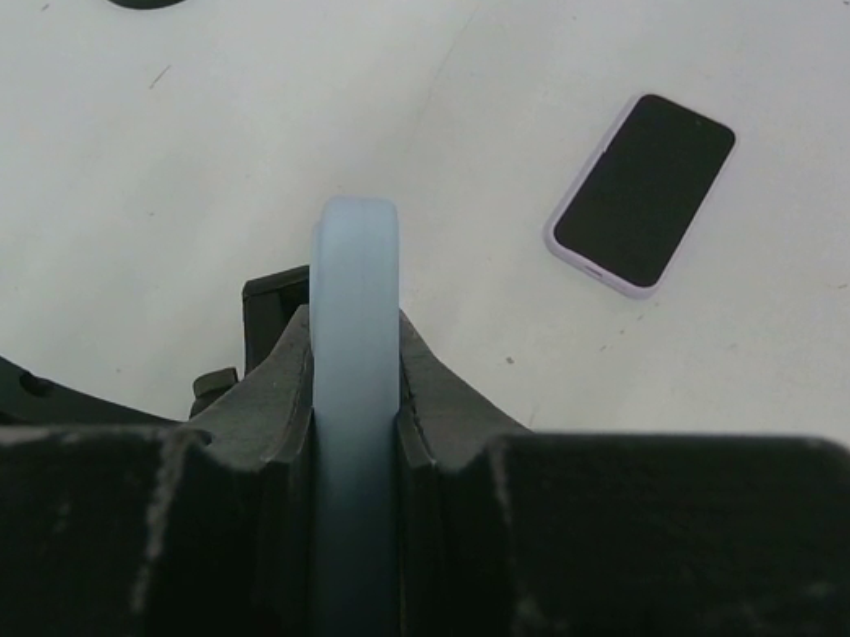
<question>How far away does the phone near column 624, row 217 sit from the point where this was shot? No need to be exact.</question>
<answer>16 inches.</answer>
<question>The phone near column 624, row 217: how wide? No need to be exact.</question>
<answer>3 inches.</answer>
